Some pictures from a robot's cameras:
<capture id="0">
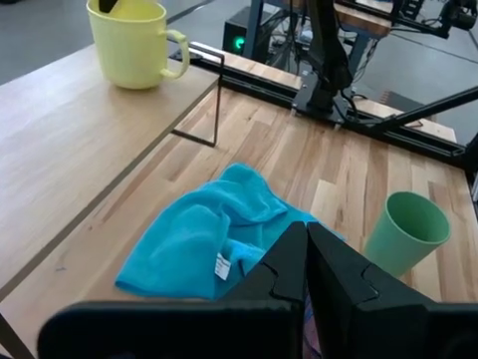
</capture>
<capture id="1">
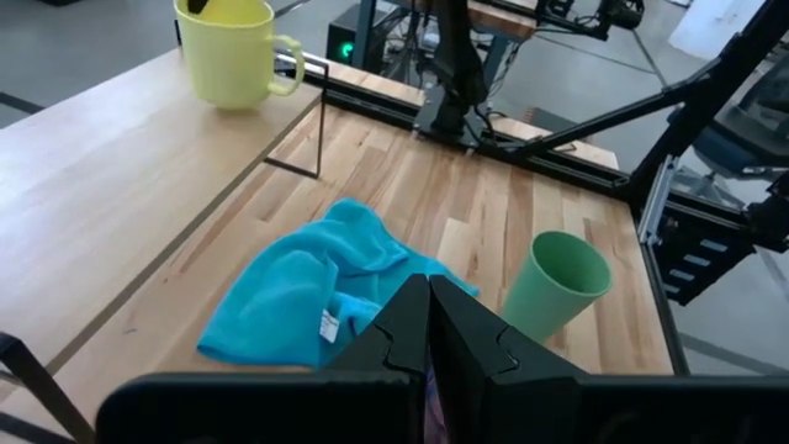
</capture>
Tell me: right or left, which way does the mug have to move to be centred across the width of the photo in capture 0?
left
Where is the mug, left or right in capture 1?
left
